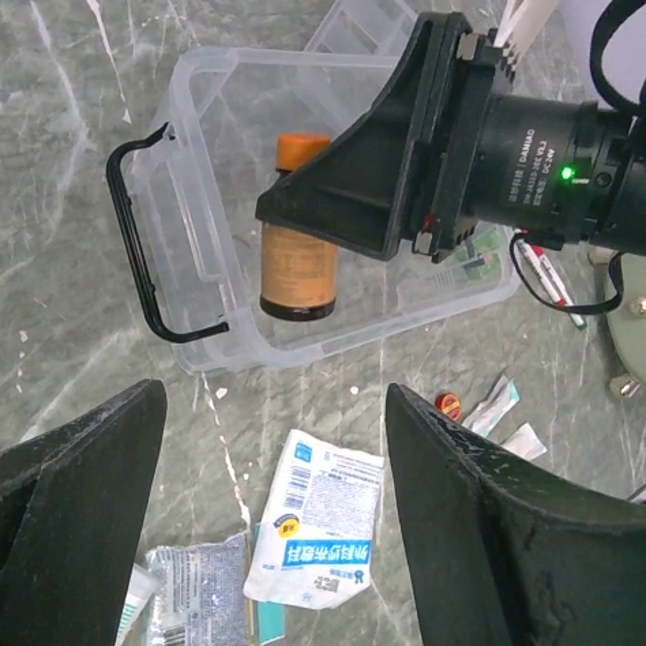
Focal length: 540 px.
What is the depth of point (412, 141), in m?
0.22
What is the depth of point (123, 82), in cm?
36.7
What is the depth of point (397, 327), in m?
0.30
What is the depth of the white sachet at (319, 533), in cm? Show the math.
Actual size ≈ 10.9 cm
Opposite edges: (301, 607), (341, 448)
Size in pixels = sqrt((341 - 301)^2 + (607 - 448)^2) = 164 px
Depth = focal length * actual size / size in pixels = 540 * 10.9 / 164 = 35.9 cm
